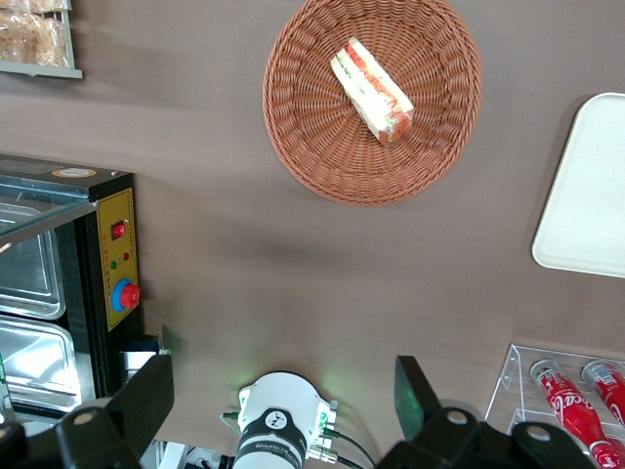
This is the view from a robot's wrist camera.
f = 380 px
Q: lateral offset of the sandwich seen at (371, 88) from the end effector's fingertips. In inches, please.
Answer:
I'd say 3.3 in right.
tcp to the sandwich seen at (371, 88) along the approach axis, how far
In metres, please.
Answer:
Around 0.338 m to go.
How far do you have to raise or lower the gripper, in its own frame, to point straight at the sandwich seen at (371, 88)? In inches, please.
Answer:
Shift 7.3 in up.
